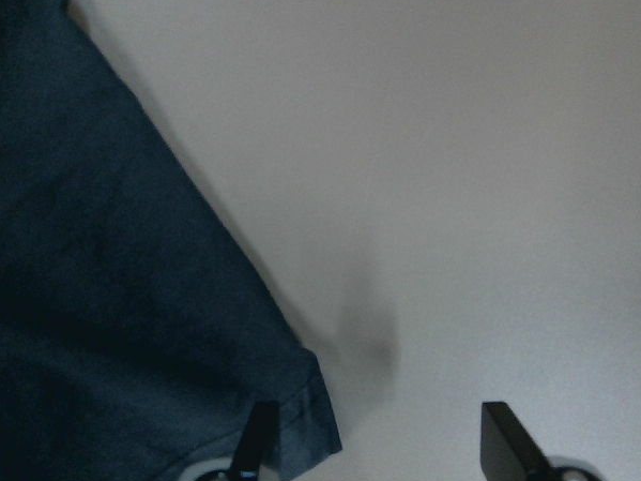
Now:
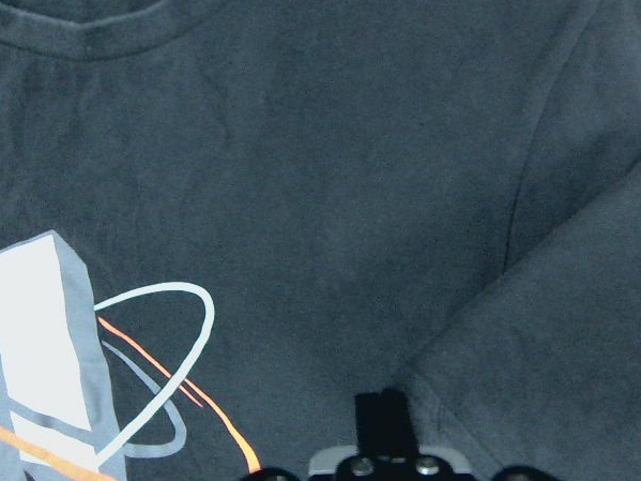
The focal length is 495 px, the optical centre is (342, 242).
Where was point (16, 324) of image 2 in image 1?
out of view
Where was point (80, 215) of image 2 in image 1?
out of view
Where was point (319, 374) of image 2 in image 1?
out of view
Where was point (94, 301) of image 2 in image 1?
out of view
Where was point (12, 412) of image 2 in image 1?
out of view
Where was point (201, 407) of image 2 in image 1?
out of view
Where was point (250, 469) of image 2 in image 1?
out of view
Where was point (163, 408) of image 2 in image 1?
out of view
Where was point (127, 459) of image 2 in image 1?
out of view
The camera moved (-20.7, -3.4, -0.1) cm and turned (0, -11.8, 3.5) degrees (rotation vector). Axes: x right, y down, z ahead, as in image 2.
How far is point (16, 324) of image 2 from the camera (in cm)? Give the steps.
Same point in image 1: out of view, so can't triangulate
Depth by eye ≈ 21.2 cm
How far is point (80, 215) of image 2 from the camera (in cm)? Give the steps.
Same point in image 1: out of view, so can't triangulate
Depth by eye ≈ 21.1 cm
